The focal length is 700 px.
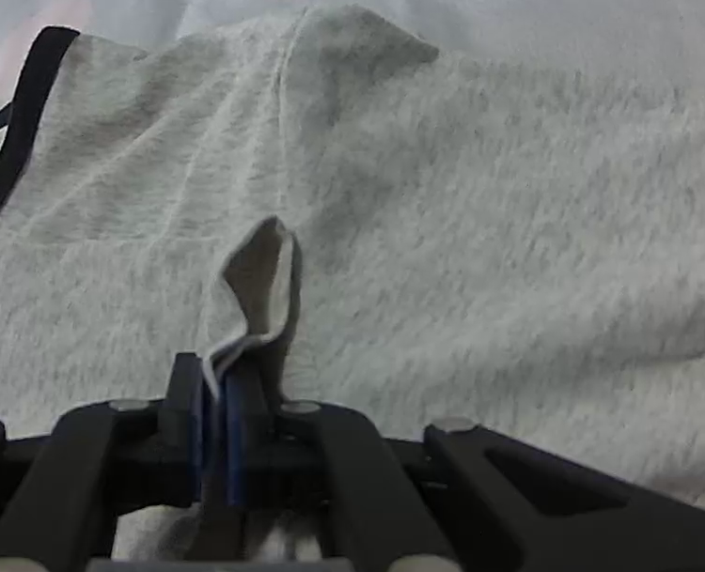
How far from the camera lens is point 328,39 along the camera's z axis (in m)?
0.17

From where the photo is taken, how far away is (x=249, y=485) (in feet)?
0.31

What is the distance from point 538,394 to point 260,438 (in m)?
0.06

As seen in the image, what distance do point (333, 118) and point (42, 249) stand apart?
9.5 cm

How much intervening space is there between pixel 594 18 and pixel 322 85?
0.07m

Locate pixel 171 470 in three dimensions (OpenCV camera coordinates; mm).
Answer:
(-24, 25, 91)

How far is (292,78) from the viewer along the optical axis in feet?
0.56

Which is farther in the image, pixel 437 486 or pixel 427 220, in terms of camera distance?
pixel 427 220

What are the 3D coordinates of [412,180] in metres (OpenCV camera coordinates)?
(0.014, -0.024, 0.163)

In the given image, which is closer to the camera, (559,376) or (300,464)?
(300,464)

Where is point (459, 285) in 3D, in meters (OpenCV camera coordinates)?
(0.022, 0.000, 0.146)

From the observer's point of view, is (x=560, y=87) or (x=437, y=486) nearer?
(x=437, y=486)

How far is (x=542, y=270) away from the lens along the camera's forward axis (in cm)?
14.0

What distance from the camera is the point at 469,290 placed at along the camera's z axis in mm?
144

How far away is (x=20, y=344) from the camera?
0.569ft

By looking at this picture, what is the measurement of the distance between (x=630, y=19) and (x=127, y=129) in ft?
0.50

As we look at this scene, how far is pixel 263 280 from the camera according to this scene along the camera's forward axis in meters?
0.15

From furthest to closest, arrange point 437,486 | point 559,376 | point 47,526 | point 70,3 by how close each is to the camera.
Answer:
point 70,3 → point 559,376 → point 437,486 → point 47,526

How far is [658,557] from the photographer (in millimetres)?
62

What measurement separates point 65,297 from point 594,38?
0.508 feet

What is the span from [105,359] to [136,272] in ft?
0.08

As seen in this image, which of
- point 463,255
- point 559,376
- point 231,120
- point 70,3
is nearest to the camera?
point 559,376

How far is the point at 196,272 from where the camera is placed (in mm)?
154
